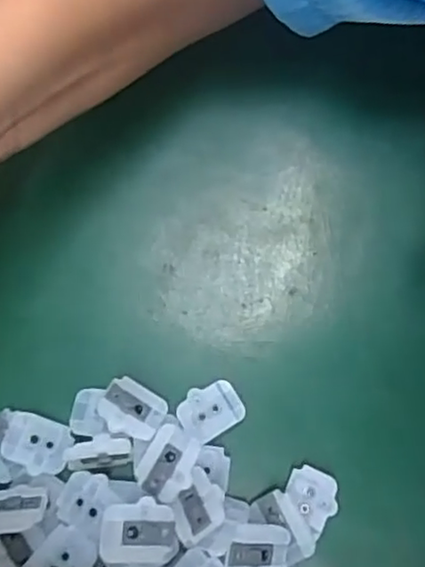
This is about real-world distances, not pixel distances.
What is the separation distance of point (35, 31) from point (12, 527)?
0.144 m

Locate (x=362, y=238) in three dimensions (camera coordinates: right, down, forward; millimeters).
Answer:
(67, -21, 275)

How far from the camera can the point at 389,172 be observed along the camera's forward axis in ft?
0.887

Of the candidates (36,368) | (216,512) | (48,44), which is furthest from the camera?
(36,368)

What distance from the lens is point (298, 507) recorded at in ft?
0.679

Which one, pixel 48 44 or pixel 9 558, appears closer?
pixel 48 44

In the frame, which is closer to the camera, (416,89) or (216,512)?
(216,512)

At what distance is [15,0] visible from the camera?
0.166 metres

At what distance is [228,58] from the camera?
0.826 feet

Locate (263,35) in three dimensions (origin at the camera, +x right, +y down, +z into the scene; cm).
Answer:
(2.2, -10.5, 24.9)

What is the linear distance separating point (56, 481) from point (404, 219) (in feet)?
0.572

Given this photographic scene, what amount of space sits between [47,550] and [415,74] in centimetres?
22.4

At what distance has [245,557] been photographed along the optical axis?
0.637 feet

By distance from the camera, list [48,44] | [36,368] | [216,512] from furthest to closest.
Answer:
[36,368]
[216,512]
[48,44]

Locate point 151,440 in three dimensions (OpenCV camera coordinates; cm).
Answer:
(-2.0, 5.0, 20.9)

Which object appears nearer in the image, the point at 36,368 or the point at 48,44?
the point at 48,44

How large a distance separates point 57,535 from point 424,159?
20.3 centimetres

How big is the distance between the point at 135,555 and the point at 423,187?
18.4cm

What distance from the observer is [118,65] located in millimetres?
204

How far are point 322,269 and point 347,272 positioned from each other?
0.036ft

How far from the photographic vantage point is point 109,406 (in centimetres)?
21.0

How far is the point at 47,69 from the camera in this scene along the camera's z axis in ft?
0.581

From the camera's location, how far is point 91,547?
0.196 metres
